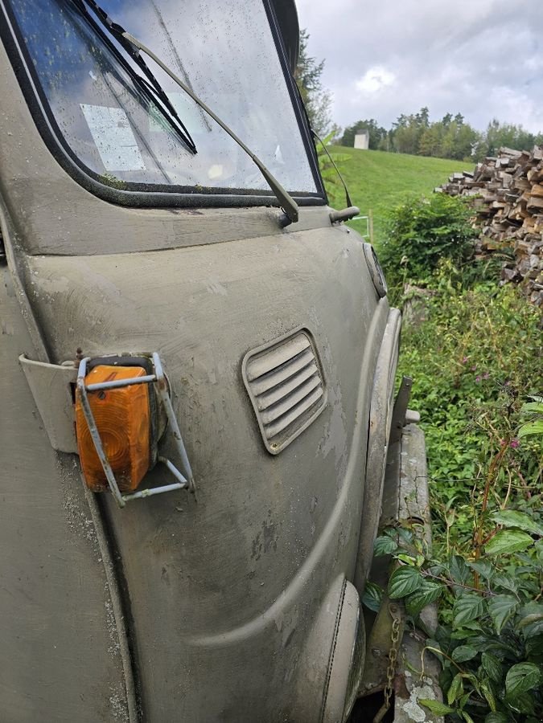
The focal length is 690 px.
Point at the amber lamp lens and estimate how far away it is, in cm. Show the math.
Pixel: (116, 429)
Endpoints: (117, 366), (119, 488)
Size in pixels = √((119 - 117)² + (488 - 366)²) = 122 px
True size ≈ 13.3 cm
Depth = focal length × true size / size in pixels = 690 × 13.3 / 122 = 75.2 cm
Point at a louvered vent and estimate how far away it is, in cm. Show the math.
Pixel: (285, 387)
Endpoints: (277, 453), (290, 334)
Size in pixels = √((290 - 277)² + (453 - 334)²) = 120 px
True size ≈ 16.8 cm
Depth = focal length × true size / size in pixels = 690 × 16.8 / 120 = 96.6 cm
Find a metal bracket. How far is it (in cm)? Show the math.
Pixel: (171, 421)
Endpoints: (89, 357), (165, 492)
Size in pixels = √((165 - 89)² + (492 - 357)²) = 155 px
True size ≈ 17.2 cm
Depth = focal length × true size / size in pixels = 690 × 17.2 / 155 = 76.6 cm
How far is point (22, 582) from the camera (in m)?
0.870
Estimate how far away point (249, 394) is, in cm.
89.4
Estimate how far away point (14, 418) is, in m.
0.812
